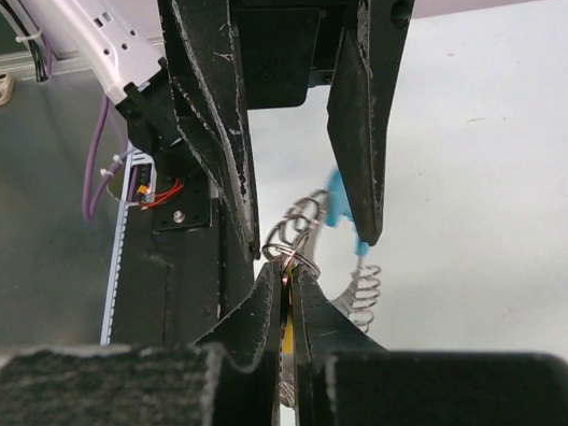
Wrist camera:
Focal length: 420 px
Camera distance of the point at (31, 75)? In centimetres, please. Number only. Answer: 72.9
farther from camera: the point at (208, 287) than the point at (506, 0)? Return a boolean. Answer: False
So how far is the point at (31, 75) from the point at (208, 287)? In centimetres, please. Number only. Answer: 54.2
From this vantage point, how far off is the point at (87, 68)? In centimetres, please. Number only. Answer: 72.0
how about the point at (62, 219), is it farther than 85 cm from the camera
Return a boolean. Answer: False
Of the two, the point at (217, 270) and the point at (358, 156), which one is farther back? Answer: point at (217, 270)
